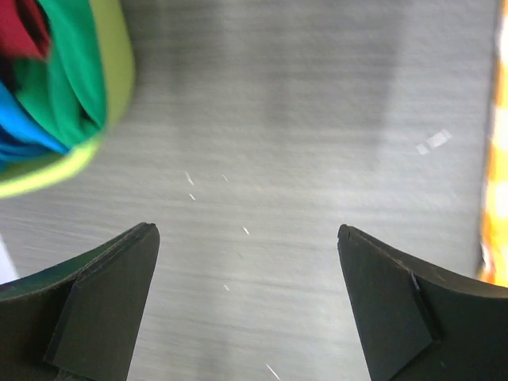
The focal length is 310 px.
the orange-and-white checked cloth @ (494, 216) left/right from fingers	17 cm to the right.
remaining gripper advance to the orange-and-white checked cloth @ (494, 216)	4 cm.
